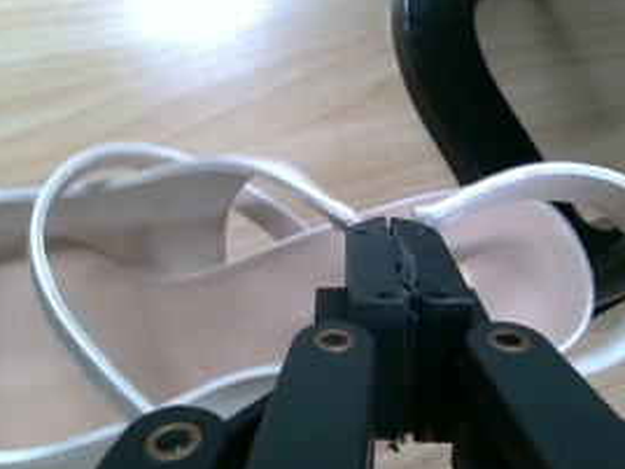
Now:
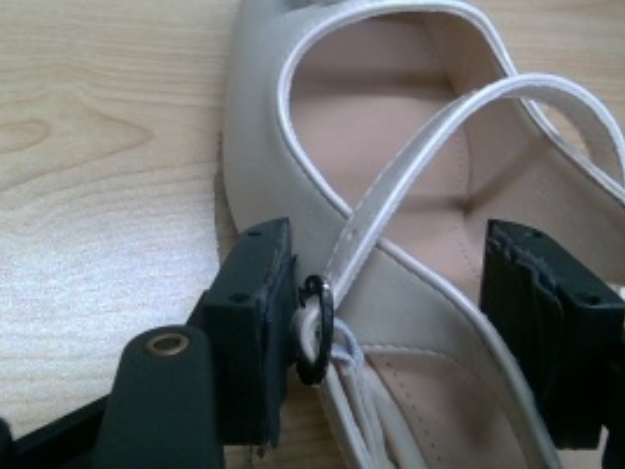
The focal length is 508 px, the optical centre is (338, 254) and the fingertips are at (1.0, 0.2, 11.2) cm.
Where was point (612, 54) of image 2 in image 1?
[366, 157]
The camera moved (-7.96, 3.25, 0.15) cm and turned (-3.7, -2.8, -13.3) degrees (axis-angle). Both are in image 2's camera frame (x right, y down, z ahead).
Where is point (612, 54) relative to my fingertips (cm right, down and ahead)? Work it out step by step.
In image 1: (366, 157)
Lens distortion: small
Without the rotation = (366, 157) rotated by (3.7, 2.8, 13.3) degrees = (417, 134)
Parallax in x = 417 - 612 = -195 px
Pixels from centre = 417 - 338 = 79 px
Depth = (focal length * move right - pixels from centre * move ahead) / parallax = (508 * (-7.96) - 79 * 0.15) / (-195) = (-4043.68 - 11.85) / (-195) = -4055.53 / (-195) = 20.8 cm
Right of the camera = (x - centre x) * depth / focal length = (612 - 338) * 20.8 / 508 = 11.2 cm
Down from the camera = (y - centre y) * depth / focal length = (54 - 254) * 20.8 / 508 = -8.2 cm
From the fingertips = (right, down, depth) - fingertips = (11.2, -8.2, 20.8) - (1.0, 0.2, 11.2) = (10.2, -8.4, 9.6) cm
Would closing now pinch that exact spot? no
